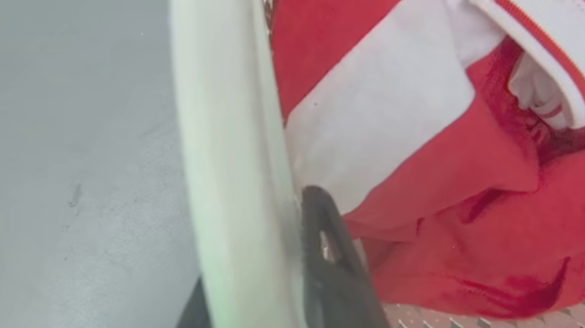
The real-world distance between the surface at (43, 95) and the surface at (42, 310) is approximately 183 mm.
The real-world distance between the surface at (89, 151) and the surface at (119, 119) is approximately 38 mm.
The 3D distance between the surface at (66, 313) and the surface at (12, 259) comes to 64 mm.
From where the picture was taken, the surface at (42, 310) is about 405 mm away.
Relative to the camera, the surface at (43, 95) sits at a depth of 396 mm.
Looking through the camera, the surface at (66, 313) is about 406 mm away.
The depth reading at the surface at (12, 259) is 400 mm.
